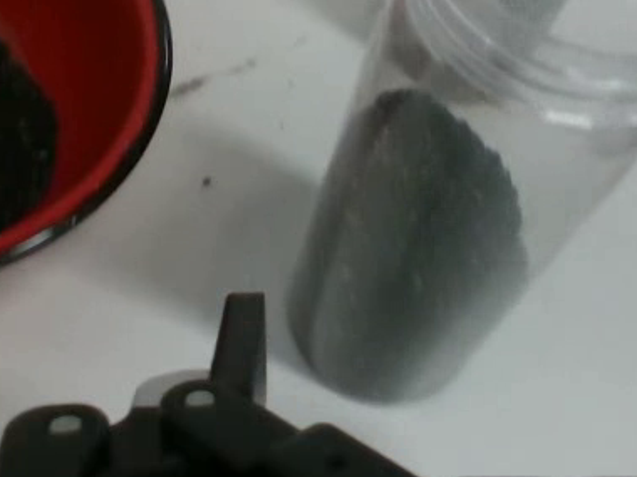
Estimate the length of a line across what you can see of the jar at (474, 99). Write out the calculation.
Physical span ~ 5.8 cm
Edges: (369, 47), (621, 173)
Apparent span = sqrt((621 - 369)**2 + (173 - 47)**2) = 282 px
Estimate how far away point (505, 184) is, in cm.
20.8
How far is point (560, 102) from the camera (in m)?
0.182
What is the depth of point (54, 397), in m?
0.306
